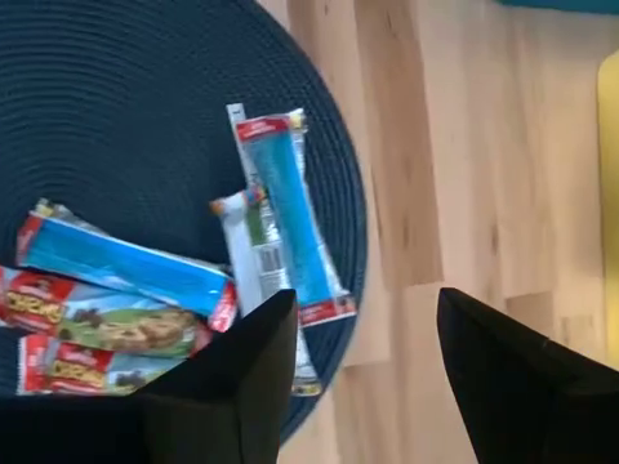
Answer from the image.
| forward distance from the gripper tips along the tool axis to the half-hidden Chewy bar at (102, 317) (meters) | 0.109 |
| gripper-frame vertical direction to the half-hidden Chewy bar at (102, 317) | down |
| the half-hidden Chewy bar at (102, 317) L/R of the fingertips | left |
